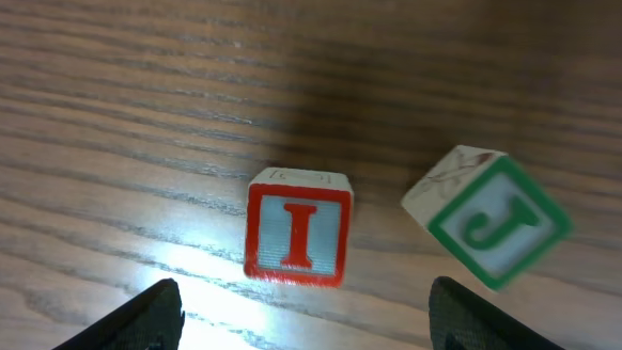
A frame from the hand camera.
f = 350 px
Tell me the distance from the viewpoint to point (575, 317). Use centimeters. Roughly 13.5 centimeters.
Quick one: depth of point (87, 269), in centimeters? It's about 13.6 centimeters away.
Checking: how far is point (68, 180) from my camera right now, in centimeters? Approximately 13.1 centimeters.
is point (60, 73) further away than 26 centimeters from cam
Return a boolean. false
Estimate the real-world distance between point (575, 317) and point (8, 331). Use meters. Somewhere around 0.230 meters.
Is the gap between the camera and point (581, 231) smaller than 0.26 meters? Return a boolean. true
